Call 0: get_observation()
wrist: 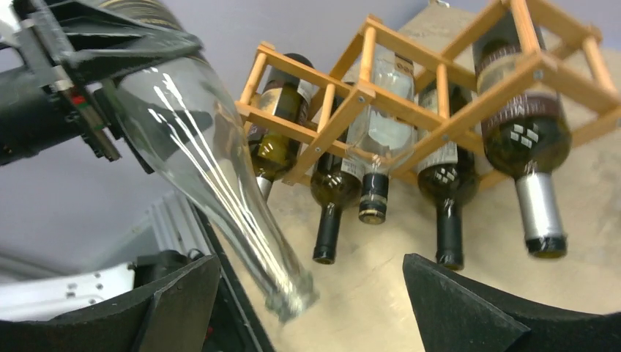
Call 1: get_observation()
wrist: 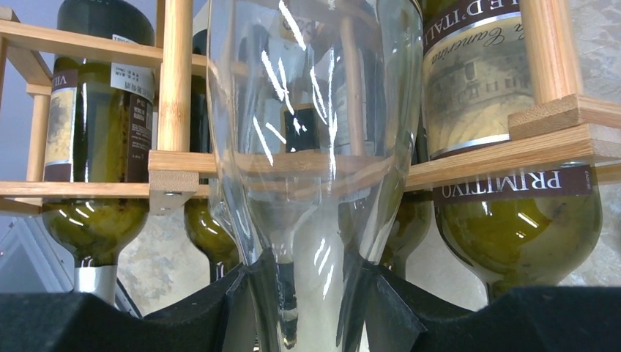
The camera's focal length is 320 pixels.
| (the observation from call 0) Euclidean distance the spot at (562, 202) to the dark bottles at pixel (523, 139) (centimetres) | 18.8 |
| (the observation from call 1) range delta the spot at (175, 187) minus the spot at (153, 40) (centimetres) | -15.4 |
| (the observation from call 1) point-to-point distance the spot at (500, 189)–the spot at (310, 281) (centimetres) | 9.6 |
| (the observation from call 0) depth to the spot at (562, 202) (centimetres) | 41.4 |
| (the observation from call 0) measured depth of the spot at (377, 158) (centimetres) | 36.1 |
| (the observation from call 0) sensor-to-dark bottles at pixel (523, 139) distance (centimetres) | 29.6 |
